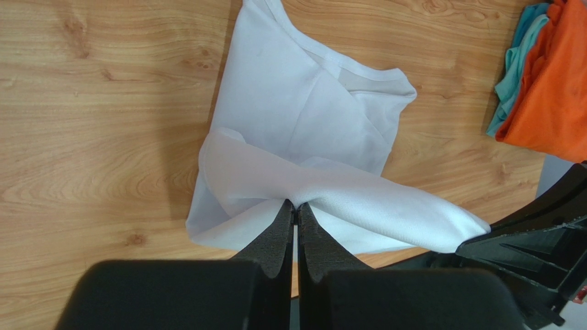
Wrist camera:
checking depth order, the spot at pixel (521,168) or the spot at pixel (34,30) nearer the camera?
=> the spot at pixel (34,30)
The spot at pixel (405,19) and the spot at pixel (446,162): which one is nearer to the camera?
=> the spot at pixel (405,19)
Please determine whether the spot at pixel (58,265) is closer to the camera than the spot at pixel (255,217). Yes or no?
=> no
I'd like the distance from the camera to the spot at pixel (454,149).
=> approx. 46.0 cm
